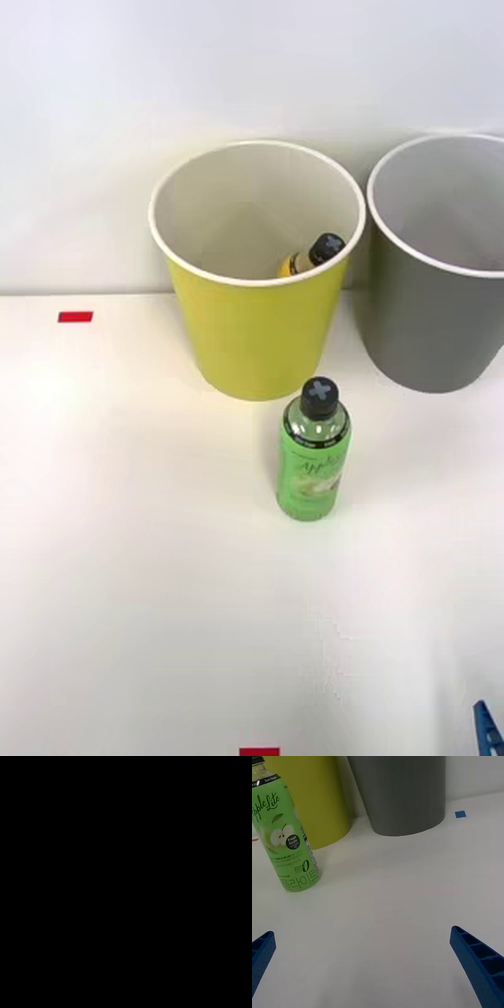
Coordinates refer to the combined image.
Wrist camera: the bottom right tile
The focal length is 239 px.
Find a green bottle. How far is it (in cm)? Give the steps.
Position in the image: (279, 833)
Edge pixels: (254, 827), (294, 808)
Span in the image = √((294 − 254)² + (827 − 808)²) = 44 px
Real span ≈ 6.0 cm
Distance from the camera = focal length × real span ÷ span in the image = 239 × 6.0 ÷ 44 = 32.6 cm
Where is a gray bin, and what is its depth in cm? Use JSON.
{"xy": [401, 758], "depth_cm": 38.5}
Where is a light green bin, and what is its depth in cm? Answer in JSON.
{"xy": [309, 778], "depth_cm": 44.1}
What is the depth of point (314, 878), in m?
0.372
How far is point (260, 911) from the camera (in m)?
0.348
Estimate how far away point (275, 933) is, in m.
0.294
